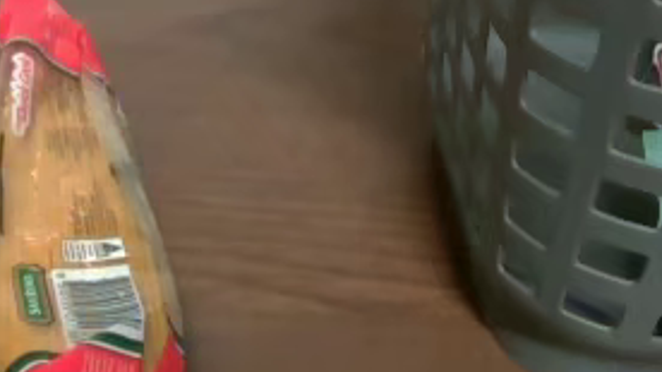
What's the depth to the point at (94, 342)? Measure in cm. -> roughly 23.0 centimetres
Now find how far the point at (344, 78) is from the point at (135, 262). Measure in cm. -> roughly 23.1 centimetres
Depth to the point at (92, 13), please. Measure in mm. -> roughly 514 millimetres
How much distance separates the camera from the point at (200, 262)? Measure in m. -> roughly 0.332 metres
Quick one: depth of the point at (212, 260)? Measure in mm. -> roughly 334 millimetres
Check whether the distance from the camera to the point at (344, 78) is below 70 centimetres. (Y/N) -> Y
